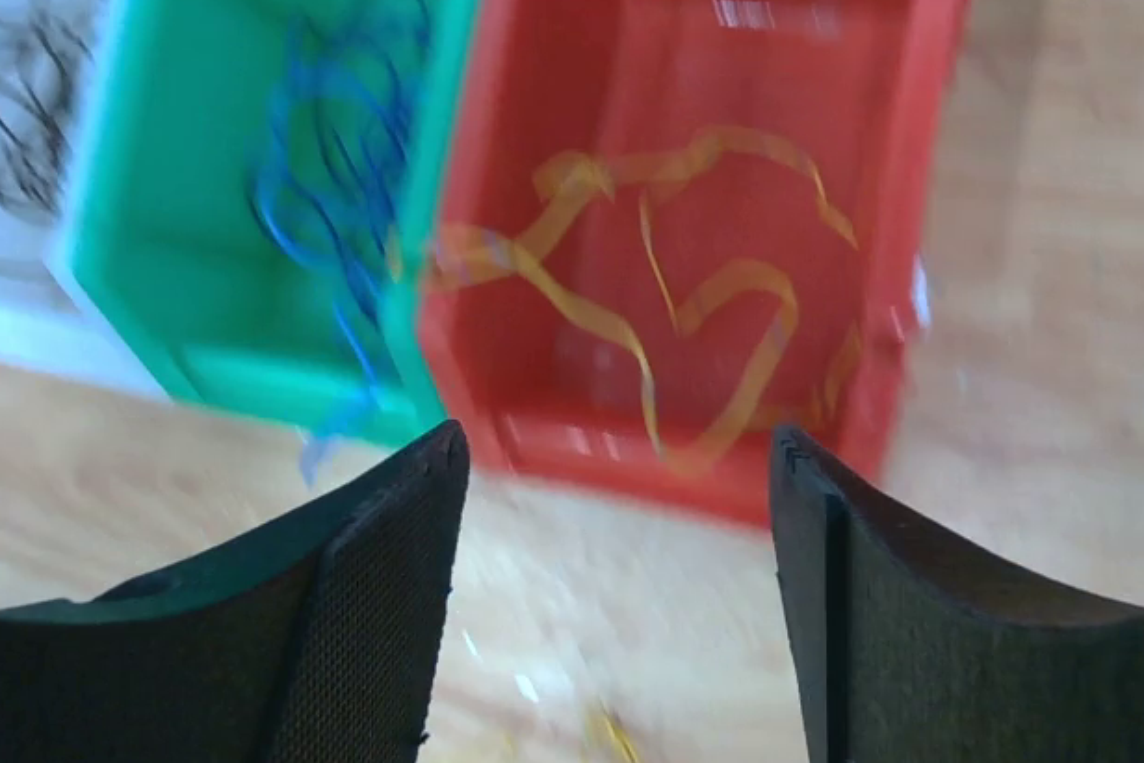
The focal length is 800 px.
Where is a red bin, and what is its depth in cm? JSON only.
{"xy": [695, 17], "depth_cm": 27.5}
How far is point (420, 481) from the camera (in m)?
0.115
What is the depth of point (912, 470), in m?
0.247
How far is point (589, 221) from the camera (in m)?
0.278
